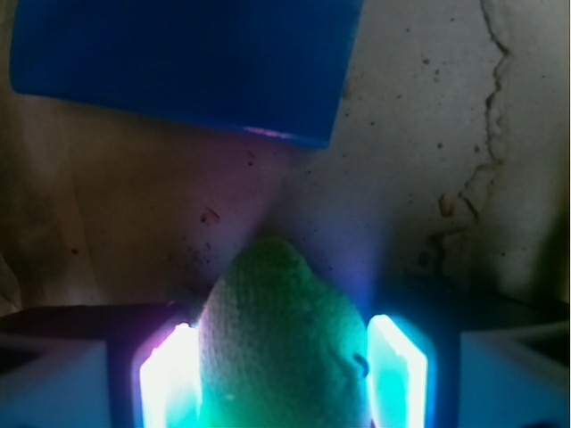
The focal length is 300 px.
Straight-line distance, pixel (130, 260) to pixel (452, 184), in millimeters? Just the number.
70
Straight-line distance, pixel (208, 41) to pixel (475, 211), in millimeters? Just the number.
59
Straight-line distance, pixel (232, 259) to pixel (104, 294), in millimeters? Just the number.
33
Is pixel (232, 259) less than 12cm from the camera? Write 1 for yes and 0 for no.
1
